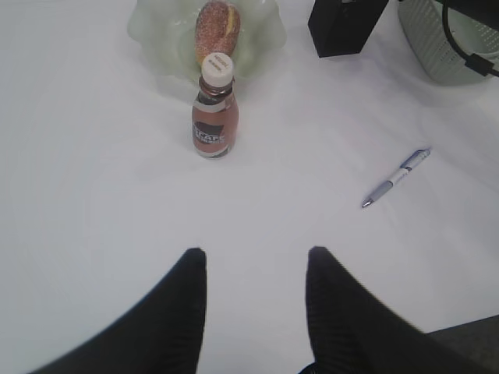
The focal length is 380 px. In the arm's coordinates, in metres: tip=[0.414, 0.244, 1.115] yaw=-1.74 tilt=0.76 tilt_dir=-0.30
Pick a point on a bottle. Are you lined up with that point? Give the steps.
Bottle: pixel (214, 116)
Going straight down, the gripper lands at: (213, 316)
Offset right in the picture ≈ -0.013 m
Offset up in the picture ≈ 0.209 m
Picture right, in the arm's axes = (cos(yaw), sin(yaw)) = (cos(-1.74), sin(-1.74)) = (-0.168, -0.986)
Picture up, in the arm's axes = (-sin(yaw), cos(yaw)) = (0.986, -0.168)
Move = offset right × picture right + offset up × picture up = -0.013 × (-0.168, -0.986) + 0.209 × (0.986, -0.168) = (0.208, -0.022) m
Target = tip + move = (0.414, 0.244) + (0.208, -0.022) = (0.622, 0.222) m
Distance to move = √(0.208² + (-0.022)²) = 0.209 m
Lined up (within 0.02 m)? 0.209 ≥ 0.02, so no
